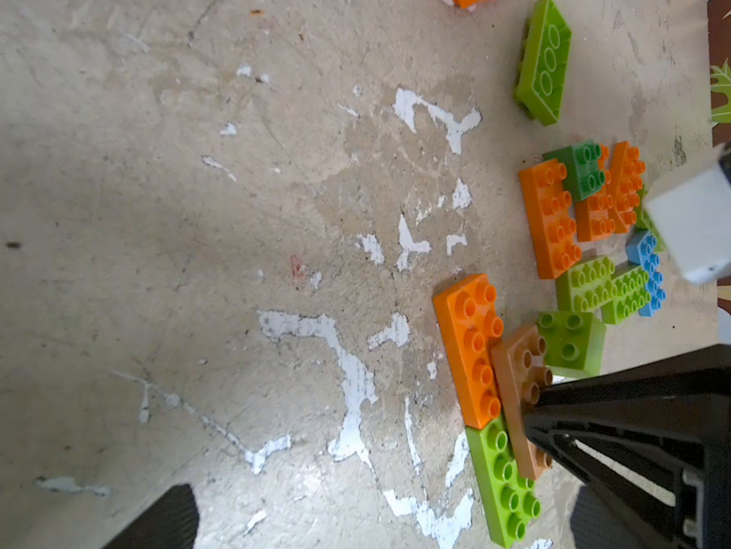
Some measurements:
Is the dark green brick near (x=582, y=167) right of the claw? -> Yes
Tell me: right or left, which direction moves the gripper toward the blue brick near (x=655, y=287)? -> Right
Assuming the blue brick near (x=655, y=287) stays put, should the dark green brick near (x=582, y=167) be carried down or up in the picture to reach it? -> Down
